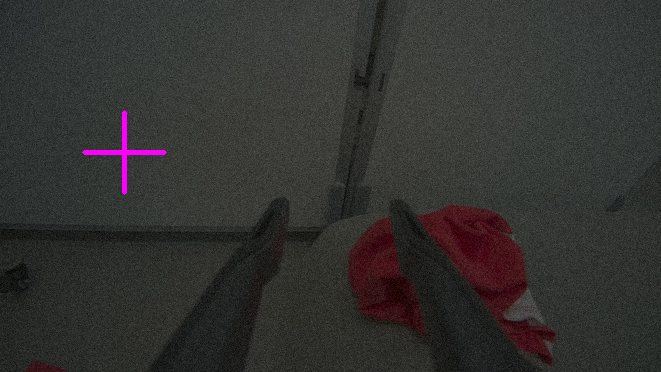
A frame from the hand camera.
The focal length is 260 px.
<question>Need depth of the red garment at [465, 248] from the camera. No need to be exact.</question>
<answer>roughly 208 millimetres</answer>
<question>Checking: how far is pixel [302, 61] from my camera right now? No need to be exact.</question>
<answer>roughly 491 millimetres</answer>
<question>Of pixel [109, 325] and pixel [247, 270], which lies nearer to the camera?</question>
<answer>pixel [247, 270]</answer>
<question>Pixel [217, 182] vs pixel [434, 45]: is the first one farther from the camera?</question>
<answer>yes</answer>
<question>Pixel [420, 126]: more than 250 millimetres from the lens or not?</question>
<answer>yes</answer>
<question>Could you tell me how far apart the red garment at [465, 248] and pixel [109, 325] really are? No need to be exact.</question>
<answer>roughly 712 millimetres</answer>
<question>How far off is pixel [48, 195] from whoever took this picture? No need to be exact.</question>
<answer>roughly 572 millimetres</answer>
